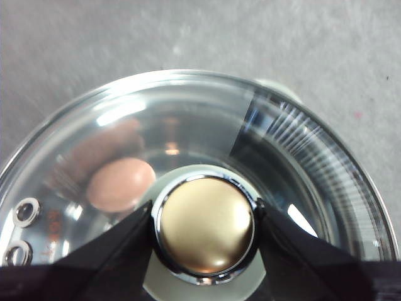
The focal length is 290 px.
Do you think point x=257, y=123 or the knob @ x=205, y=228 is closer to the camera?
knob @ x=205, y=228
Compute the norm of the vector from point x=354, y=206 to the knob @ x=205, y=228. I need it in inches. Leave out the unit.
5.2
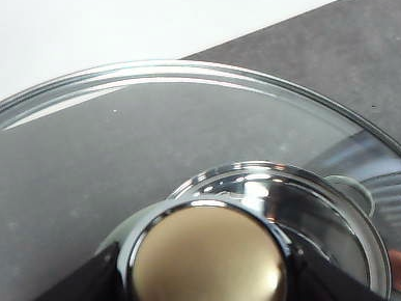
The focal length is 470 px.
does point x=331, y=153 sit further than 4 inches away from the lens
Yes
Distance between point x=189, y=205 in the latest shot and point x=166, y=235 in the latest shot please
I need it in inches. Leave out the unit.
0.4
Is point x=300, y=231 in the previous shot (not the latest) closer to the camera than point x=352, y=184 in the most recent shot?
Yes
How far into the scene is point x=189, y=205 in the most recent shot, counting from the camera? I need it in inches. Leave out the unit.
4.6
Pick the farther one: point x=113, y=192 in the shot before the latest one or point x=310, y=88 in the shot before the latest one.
point x=310, y=88 in the shot before the latest one
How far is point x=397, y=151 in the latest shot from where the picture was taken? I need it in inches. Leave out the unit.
8.5
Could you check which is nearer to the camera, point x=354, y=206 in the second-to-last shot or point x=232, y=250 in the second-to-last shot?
point x=232, y=250 in the second-to-last shot
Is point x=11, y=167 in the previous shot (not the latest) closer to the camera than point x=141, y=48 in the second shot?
Yes
